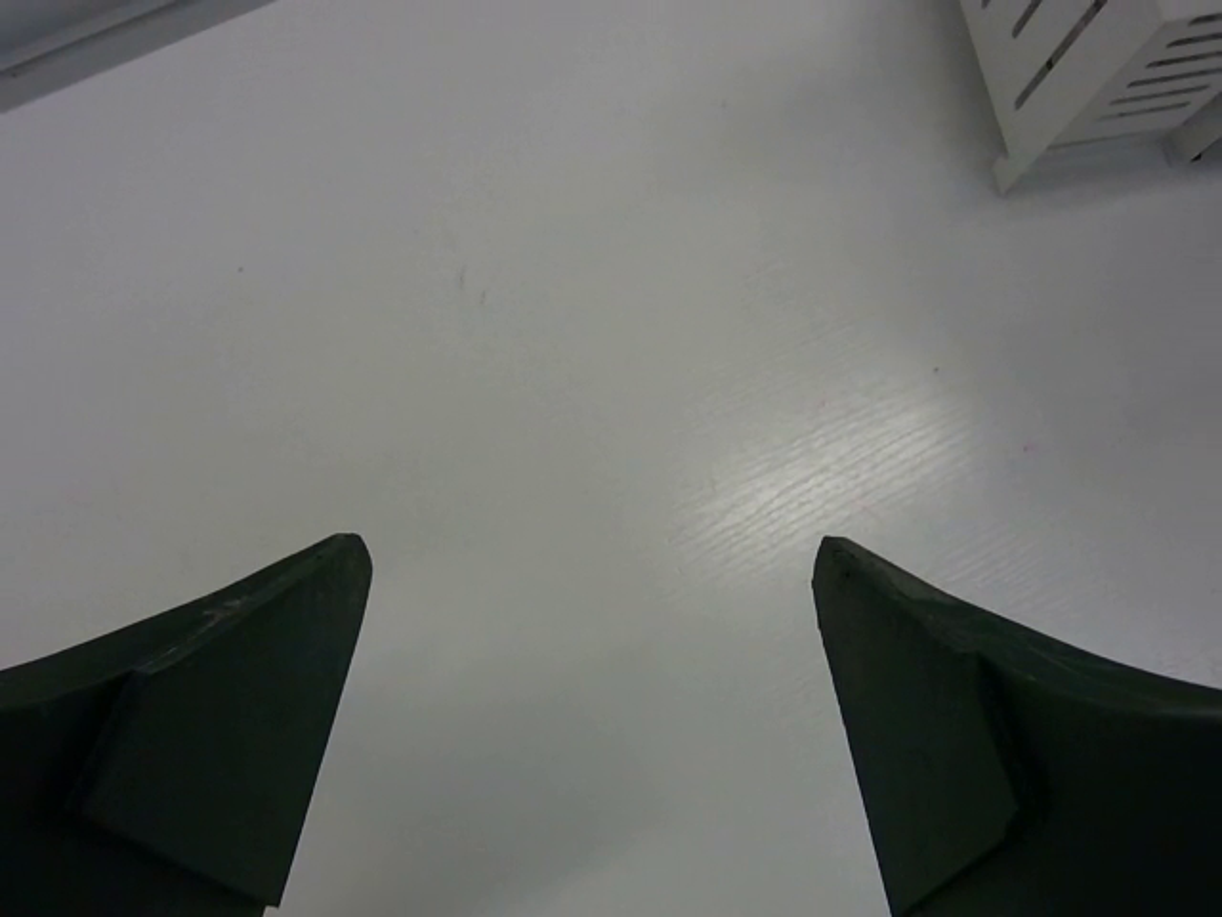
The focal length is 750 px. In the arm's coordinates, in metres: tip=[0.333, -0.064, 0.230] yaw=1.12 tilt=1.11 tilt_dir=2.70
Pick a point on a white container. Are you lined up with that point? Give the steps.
White container: pixel (1079, 71)
Spot straight below the gripper: (614, 603)
Error right in the picture ≈ 0.217 m
Error up in the picture ≈ 0.234 m
Picture right, in the arm's axes = (cos(yaw), sin(yaw)) = (cos(1.12), sin(1.12)) = (0.436, 0.900)
Picture up, in the arm's axes = (-sin(yaw), cos(yaw)) = (-0.900, 0.436)
Move = error right · picture right + error up · picture up = 0.217 · (0.436, 0.900) + 0.234 · (-0.900, 0.436) = (-0.116, 0.297) m
Goal = tip + move = (0.333, -0.064) + (-0.116, 0.297) = (0.217, 0.233) m
Distance to move = √((-0.116)² + 0.297²) = 0.319 m
Lined up (within 0.02 m)? 0.319 ≥ 0.02, so no
